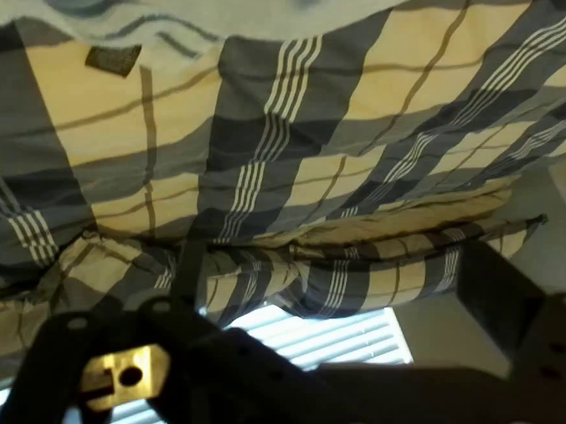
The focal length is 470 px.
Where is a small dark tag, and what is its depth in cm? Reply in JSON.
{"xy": [114, 61], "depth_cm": 31.9}
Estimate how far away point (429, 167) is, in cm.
84.2
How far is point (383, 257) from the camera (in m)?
1.176
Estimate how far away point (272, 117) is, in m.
0.480
